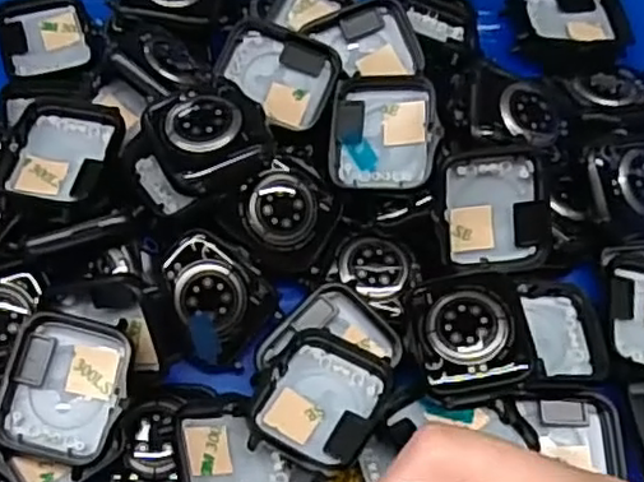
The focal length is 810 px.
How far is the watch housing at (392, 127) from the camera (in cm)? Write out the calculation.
Endpoints: (384, 78), (384, 191)
Actual size: about 4.0 cm
Size in the image = 191 - 78 = 113 px
Distance = focal length * actual size / size in the image = 810 * 4.0 / 113 = 28.7 cm
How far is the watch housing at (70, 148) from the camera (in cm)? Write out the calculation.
Endpoints: (74, 104), (52, 205)
Actual size: about 3.5 cm
Size in the image = sqrt((74 - 52)^2 + (205 - 104)^2) = 103 px
Distance = focal length * actual size / size in the image = 810 * 3.5 / 103 = 27.5 cm
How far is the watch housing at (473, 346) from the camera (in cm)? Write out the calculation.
Endpoints: (409, 338), (532, 338)
Actual size: about 3.9 cm
Size in the image = 532 - 409 = 123 px
Distance = focal length * actual size / size in the image = 810 * 3.9 / 123 = 25.7 cm
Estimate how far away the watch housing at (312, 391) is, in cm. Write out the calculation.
Endpoints: (351, 345), (286, 454)
Actual size: about 4.0 cm
Size in the image = sqrt((351 - 286)^2 + (454 - 345)^2) = 127 px
Distance = focal length * actual size / size in the image = 810 * 4.0 / 127 = 25.5 cm
